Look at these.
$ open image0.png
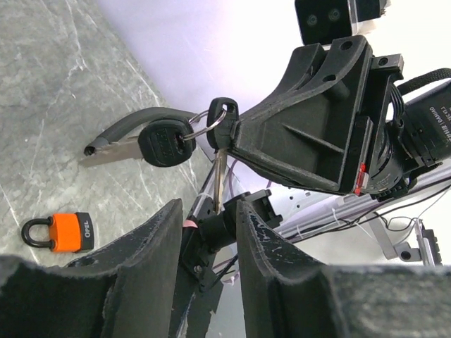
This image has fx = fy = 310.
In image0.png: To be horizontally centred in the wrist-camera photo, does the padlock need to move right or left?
right
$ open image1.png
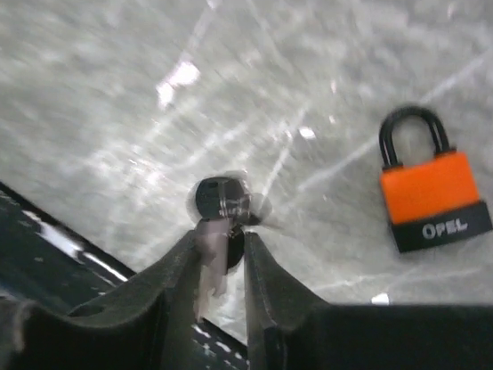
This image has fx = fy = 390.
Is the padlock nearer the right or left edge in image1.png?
right
